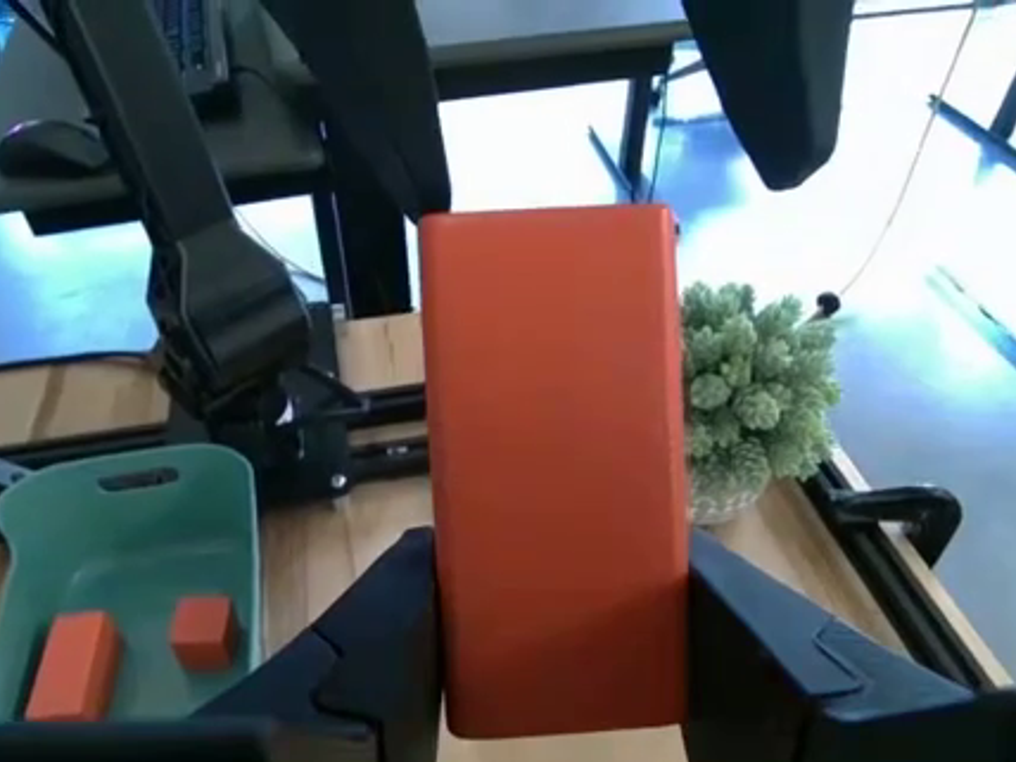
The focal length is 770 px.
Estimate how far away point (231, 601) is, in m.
0.435
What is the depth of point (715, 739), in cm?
8.1
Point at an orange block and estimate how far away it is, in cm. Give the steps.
Pixel: (84, 649)
Opposite edges: (41, 659), (115, 678)
Size in pixels = sqrt((115 - 41)**2 + (678 - 659)**2) = 76 px
Physical size ~ 3.9 cm
Depth = focal length * physical size / size in pixels = 770 * 3.9 / 76 = 39.5 cm
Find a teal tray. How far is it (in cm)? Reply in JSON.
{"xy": [124, 525], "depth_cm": 47.7}
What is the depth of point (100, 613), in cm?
42.9
